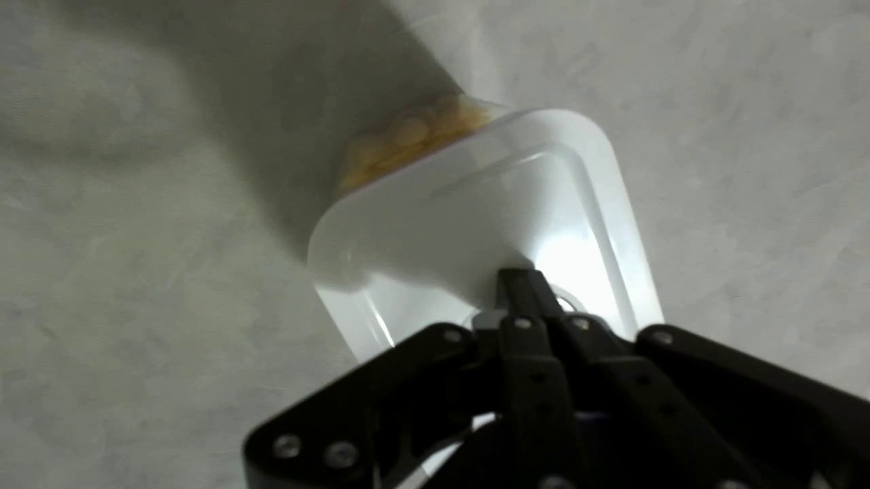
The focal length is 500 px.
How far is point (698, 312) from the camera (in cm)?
39.6
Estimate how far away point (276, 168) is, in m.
0.309
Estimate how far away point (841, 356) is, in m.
0.435
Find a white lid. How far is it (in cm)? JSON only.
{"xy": [512, 201], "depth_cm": 16.3}
